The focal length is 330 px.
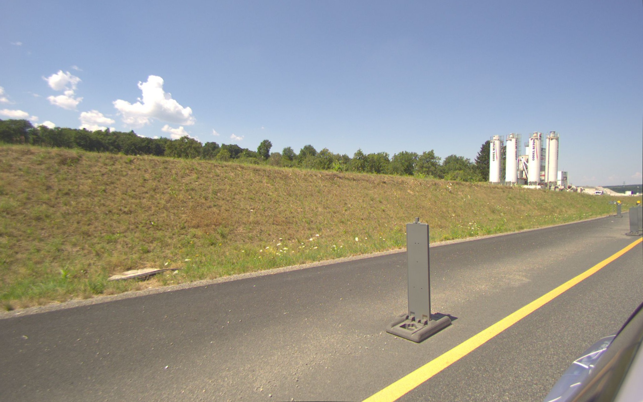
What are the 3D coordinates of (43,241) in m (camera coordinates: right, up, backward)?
(-6.43, -1.00, -7.79)

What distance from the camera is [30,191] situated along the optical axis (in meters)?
8.88

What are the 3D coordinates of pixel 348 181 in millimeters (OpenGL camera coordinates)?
(1684, 850, -18079)

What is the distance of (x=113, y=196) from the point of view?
9977 mm

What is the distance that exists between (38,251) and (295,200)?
28.3ft

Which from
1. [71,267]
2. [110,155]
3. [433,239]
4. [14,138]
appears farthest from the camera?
[433,239]

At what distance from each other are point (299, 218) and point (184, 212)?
14.1 ft

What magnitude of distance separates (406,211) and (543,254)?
29.6ft

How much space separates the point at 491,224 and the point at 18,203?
71.7ft

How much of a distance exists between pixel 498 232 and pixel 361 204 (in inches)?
255

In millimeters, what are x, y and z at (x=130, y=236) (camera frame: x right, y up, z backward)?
(-4946, -987, -8806)

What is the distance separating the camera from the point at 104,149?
11.2m

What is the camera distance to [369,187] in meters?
18.7

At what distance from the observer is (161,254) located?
338 inches

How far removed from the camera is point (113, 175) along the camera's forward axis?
35.0 ft

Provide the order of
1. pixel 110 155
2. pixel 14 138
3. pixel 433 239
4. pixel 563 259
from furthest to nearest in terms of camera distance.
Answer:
pixel 433 239, pixel 110 155, pixel 14 138, pixel 563 259

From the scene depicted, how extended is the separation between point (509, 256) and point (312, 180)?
9689 mm

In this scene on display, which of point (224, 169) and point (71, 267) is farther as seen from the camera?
point (224, 169)

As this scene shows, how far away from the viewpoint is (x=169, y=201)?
35.3 ft

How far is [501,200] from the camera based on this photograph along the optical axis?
92.1ft

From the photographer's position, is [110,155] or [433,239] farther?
[433,239]

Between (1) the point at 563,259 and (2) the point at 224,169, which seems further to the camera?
(2) the point at 224,169

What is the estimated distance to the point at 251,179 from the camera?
1415cm
